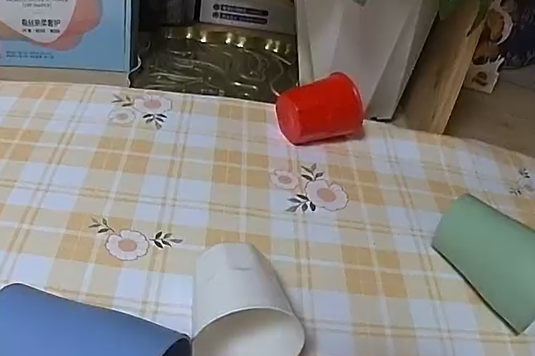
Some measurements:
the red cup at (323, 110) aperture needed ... 54 millimetres.
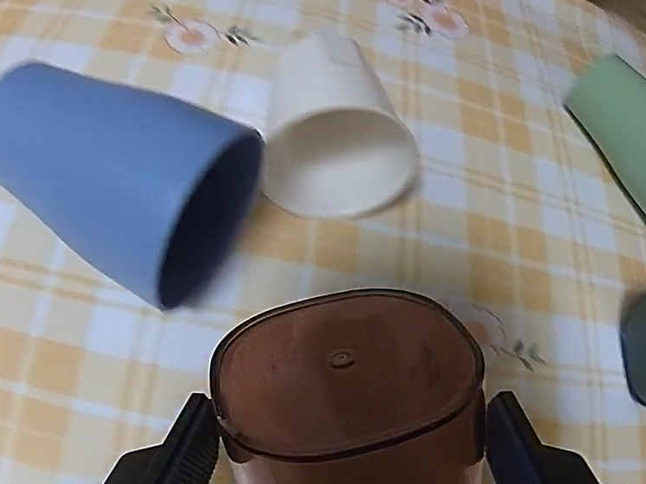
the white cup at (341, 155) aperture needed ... 55 millimetres.
